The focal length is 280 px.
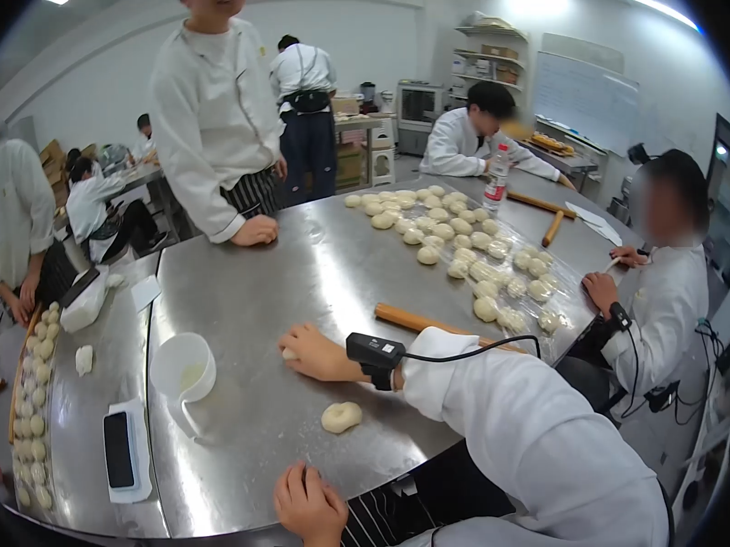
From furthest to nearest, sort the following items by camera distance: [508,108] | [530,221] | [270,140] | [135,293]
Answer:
[530,221]
[508,108]
[270,140]
[135,293]

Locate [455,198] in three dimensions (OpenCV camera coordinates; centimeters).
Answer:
(29.3, -23.9, 84.2)

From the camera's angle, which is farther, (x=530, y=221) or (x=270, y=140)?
(x=530, y=221)

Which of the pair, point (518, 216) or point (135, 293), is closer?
point (135, 293)

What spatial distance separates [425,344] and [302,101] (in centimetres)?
161.7

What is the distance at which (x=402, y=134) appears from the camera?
324.6 centimetres

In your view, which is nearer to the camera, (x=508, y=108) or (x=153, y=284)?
(x=153, y=284)

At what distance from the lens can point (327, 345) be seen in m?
0.41

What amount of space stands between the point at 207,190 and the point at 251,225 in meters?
0.15

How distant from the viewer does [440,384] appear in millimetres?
292

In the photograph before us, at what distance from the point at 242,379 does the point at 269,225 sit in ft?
1.34

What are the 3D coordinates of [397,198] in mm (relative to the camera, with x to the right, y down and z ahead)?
(102, -235, 855)

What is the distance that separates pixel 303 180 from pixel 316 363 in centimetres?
169.3

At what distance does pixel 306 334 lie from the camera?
434 millimetres

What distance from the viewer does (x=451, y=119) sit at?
1.06 m

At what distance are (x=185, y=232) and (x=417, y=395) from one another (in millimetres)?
2109

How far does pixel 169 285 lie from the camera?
577mm

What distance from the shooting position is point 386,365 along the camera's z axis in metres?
0.31

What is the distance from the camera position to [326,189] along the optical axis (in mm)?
1937

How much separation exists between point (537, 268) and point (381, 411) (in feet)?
1.65

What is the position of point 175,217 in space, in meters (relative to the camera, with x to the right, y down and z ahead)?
(-1.534, -0.467, 1.863)

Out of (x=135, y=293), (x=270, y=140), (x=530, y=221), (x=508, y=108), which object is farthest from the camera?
(x=530, y=221)

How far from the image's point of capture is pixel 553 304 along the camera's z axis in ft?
1.69
